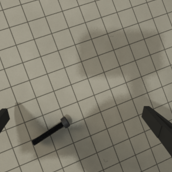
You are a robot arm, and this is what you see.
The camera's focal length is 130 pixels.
The camera is separated from the surface at (156, 30) by 5.6 inches.
The camera is separated from the bolt near (52, 131) by 4.4 inches.
The camera is separated from the surface at (57, 32) by 4.8 inches.
The camera is separated from the surface at (1, 56) by 4.4 inches.
